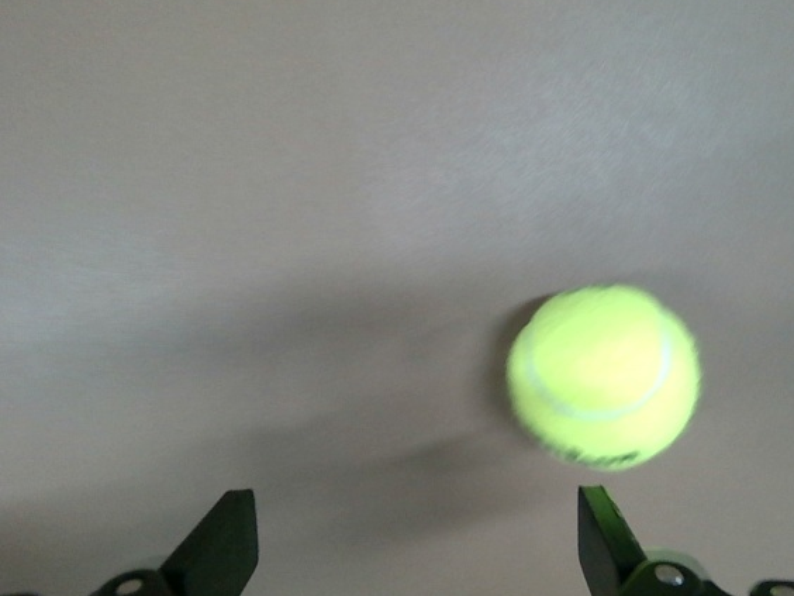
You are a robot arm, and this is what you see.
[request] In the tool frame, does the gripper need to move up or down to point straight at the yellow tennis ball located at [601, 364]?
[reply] Up.
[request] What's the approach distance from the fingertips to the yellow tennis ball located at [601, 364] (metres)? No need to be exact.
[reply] 0.02 m.
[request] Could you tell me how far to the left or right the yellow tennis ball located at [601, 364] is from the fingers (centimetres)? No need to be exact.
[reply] 6 cm to the right.
